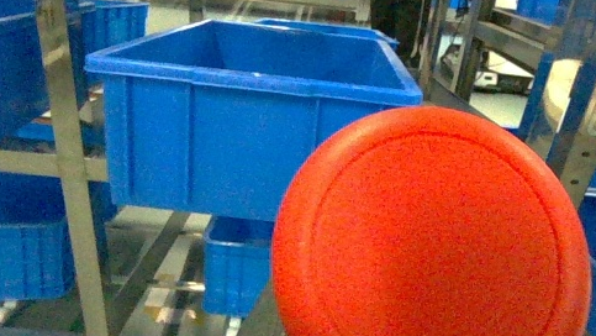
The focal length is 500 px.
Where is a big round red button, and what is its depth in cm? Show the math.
Position in the image: (431, 264)
Edge pixels: (272, 259), (589, 259)
Apparent size = 589 - 272 = 317 px
Physical size ≈ 4.2 cm
Distance = focal length × physical size / apparent size = 500 × 4.2 / 317 = 6.6 cm
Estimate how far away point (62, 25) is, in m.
0.618
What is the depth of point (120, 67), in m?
0.509
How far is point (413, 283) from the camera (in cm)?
6.3
